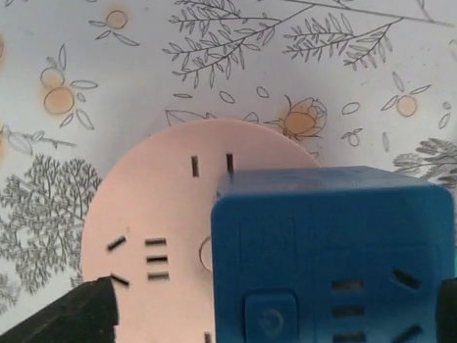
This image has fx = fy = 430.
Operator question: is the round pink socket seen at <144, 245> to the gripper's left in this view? Yes
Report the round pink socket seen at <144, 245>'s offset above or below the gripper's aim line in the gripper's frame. 2.7 centimetres down
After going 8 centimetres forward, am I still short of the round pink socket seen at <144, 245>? No
